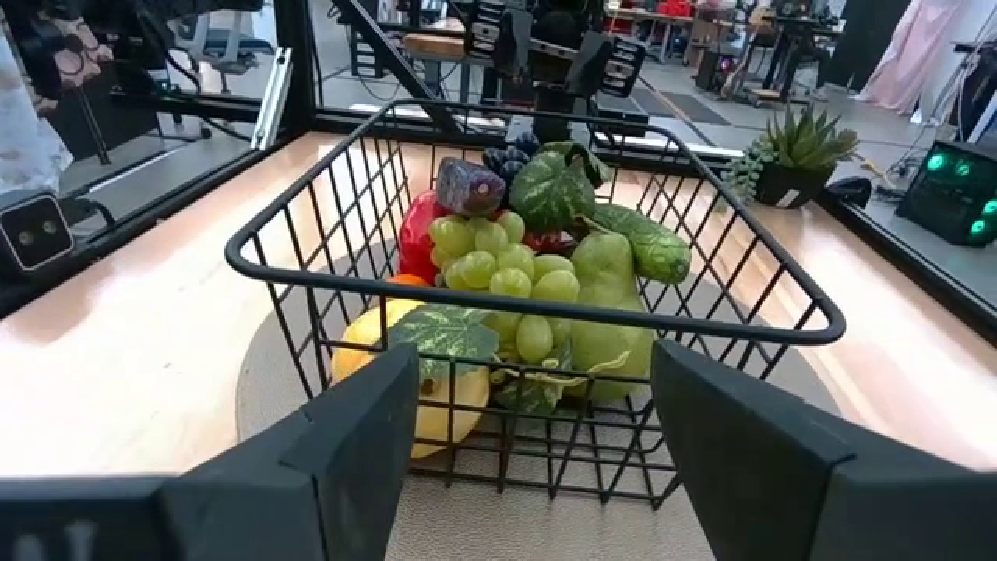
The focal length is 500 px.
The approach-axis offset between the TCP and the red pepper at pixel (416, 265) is 22 cm.
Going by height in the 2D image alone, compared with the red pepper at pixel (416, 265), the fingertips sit lower.
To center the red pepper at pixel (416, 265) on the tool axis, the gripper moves 6 cm to the left and 6 cm down.
